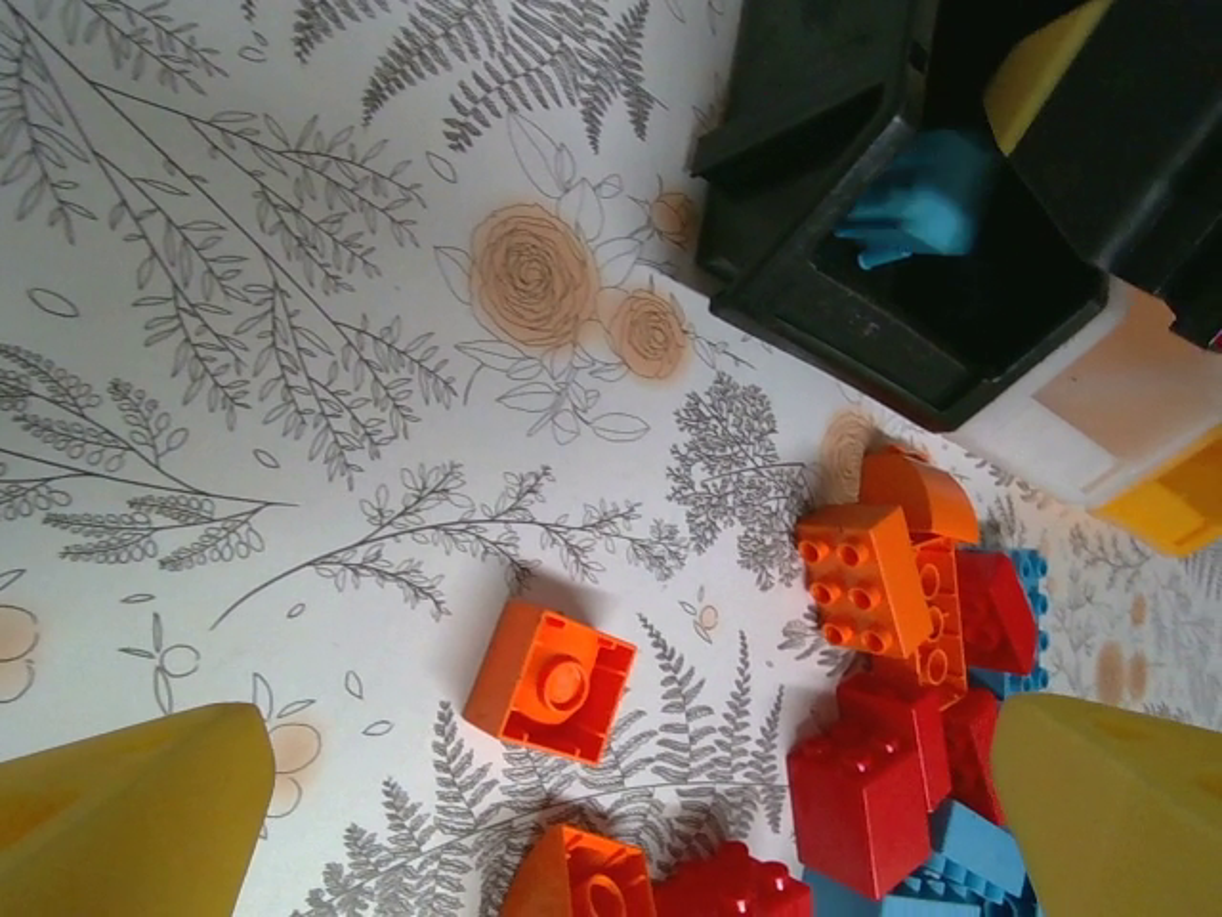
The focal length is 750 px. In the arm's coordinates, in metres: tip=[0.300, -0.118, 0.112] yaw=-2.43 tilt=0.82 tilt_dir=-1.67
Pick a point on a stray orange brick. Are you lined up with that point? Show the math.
Stray orange brick: at (554, 677)
Going straight down, the gripper lands at: (368, 638)
Gap right in the picture ≈ 0.041 m
Gap up in the picture ≈ -0.013 m
Picture right, in the arm's axes = (cos(yaw), sin(yaw)) = (cos(-2.43), sin(-2.43)) = (-0.757, -0.653)
Picture up, in the arm's axes = (-sin(yaw), cos(yaw)) = (0.653, -0.757)
Move = gap right · picture right + gap up · picture up = 0.041 · (-0.757, -0.653) + (-0.013) · (0.653, -0.757) = (-0.040, -0.017) m
Target = tip + move = (0.300, -0.118) + (-0.040, -0.017) = (0.260, -0.135) m
Length of the move = √((-0.040)² + (-0.017)²) = 0.043 m
Lined up (within 0.02 m)? 0.043 ≥ 0.02, so no
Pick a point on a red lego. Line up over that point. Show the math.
Red lego: at (854, 778)
Going straight down, the gripper lands at: (368, 638)
Gap right in the picture ≈ 0.148 m
Gap up in the picture ≈ -0.059 m
Picture right, in the arm's axes = (cos(yaw), sin(yaw)) = (cos(-2.43), sin(-2.43)) = (-0.757, -0.653)
Picture up, in the arm's axes = (-sin(yaw), cos(yaw)) = (0.653, -0.757)
Move = gap right · picture right + gap up · picture up = 0.148 · (-0.757, -0.653) + (-0.059) · (0.653, -0.757) = (-0.151, -0.052) m
Target = tip + move = (0.300, -0.118) + (-0.151, -0.052) = (0.149, -0.170) m
Length of the move = √((-0.151)² + (-0.052)²) = 0.160 m
Lined up already (within 0.02 m)? 0.160 ≥ 0.02, so no
